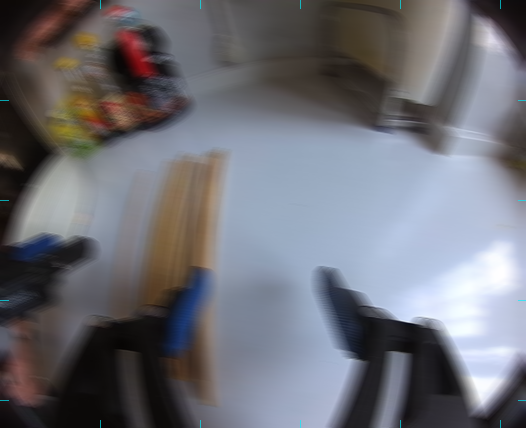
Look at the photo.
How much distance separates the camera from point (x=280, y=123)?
~245 millimeters

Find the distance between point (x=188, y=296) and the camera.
~89 millimeters

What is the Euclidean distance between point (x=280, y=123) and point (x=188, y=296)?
~238 millimeters

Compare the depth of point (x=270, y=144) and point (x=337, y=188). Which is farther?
point (x=270, y=144)

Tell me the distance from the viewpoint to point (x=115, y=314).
~150 millimeters

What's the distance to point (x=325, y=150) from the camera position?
~209 millimeters

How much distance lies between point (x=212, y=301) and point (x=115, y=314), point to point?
~116 millimeters

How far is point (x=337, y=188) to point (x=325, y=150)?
~55 millimeters

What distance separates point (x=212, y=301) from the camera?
~150 millimeters

